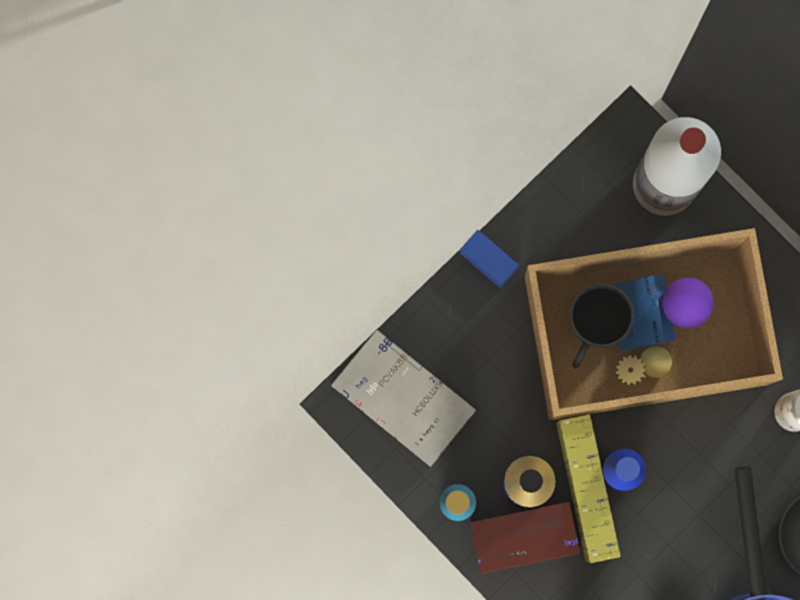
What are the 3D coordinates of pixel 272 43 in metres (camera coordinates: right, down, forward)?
(-0.225, -0.453, 3.220)

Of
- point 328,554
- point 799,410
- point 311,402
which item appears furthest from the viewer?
point 328,554

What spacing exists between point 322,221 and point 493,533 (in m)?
0.940

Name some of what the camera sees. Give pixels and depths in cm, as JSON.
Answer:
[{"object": "gear", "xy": [636, 372], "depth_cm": 243.7}, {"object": "box", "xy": [647, 313], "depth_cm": 243.5}]

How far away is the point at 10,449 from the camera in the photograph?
3156mm

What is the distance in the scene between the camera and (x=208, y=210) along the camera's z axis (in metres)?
3.191

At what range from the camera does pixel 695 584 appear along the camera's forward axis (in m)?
2.450

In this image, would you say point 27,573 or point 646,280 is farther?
point 27,573

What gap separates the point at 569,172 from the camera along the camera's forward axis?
2.517 metres

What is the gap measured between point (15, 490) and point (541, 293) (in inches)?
44.45

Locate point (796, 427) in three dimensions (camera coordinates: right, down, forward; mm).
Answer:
(520, 167, 2390)

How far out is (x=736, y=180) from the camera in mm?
3166

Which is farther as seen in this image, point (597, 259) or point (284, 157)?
point (284, 157)

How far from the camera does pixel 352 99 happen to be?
320.4 cm

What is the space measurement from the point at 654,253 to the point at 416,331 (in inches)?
13.53

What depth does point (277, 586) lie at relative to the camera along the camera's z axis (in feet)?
10.220

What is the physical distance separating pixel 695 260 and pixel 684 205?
0.090m

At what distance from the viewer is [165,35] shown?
10.591 feet
